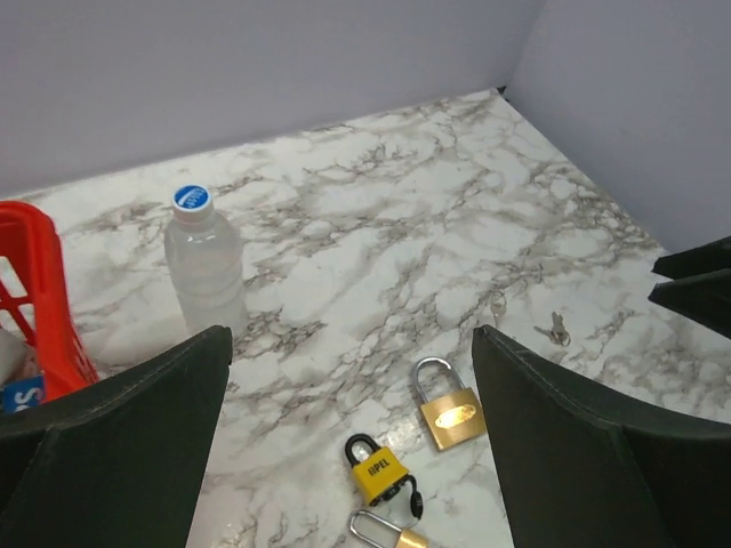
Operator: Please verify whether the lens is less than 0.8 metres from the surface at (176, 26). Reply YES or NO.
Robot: YES.
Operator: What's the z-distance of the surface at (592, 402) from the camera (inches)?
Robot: 3.3 inches.
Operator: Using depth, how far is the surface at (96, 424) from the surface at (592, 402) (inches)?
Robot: 3.5 inches.
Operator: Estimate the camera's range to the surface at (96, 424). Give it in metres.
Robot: 0.077 metres.
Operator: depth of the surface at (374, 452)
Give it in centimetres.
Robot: 44.6 centimetres.
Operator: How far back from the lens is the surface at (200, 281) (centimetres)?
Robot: 38.3 centimetres.
